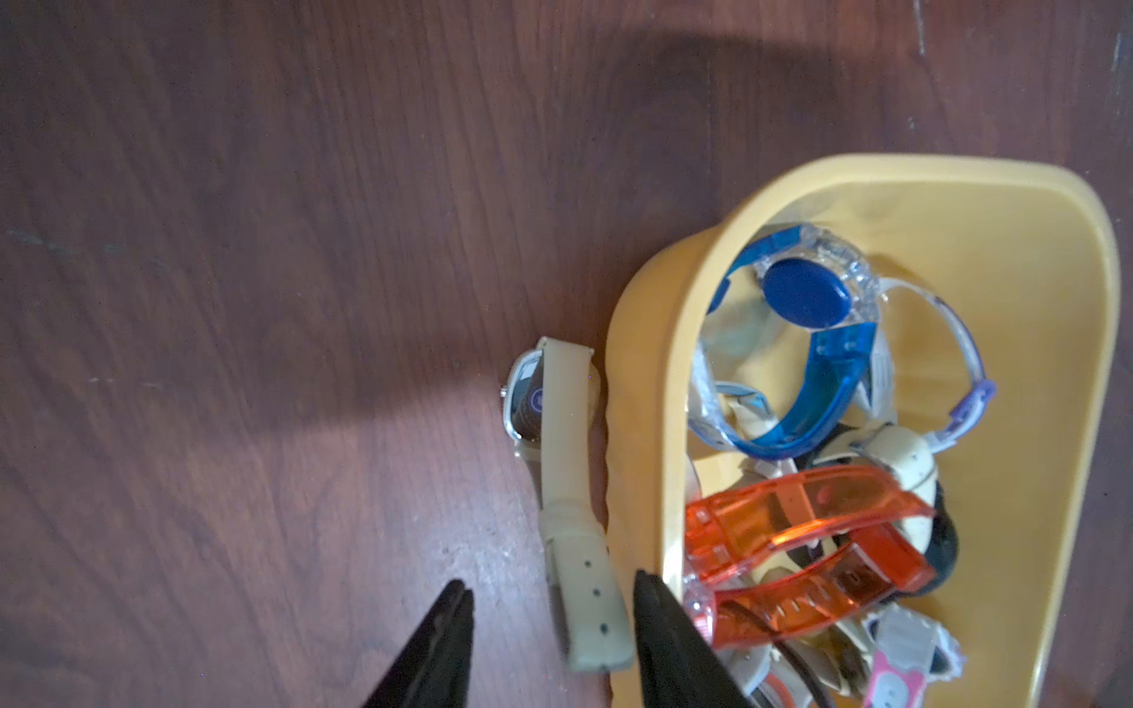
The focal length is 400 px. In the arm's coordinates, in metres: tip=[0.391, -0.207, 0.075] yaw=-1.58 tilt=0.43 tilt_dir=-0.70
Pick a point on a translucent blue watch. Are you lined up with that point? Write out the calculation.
Translucent blue watch: pixel (812, 271)
Spot straight below the gripper: (560, 584)
Error right in the picture ~ 0.092 m
Error up in the picture ~ 0.072 m
Picture right, in the arm's axes = (cos(yaw), sin(yaw)) = (cos(-1.58), sin(-1.58)) = (-0.009, -1.000)
Picture up, in the arm's axes = (-sin(yaw), cos(yaw)) = (1.000, -0.009)
Move = error right * picture right + error up * picture up = 0.092 * (-0.009, -1.000) + 0.072 * (1.000, -0.009) = (0.071, -0.093) m
New position = tip + move = (0.391, -0.207) + (0.071, -0.093) = (0.462, -0.300) m
Length of the move = sqrt(0.071**2 + (-0.093)**2) = 0.117 m
Lined up (within 0.02 m)? 0.117 >= 0.02, so no
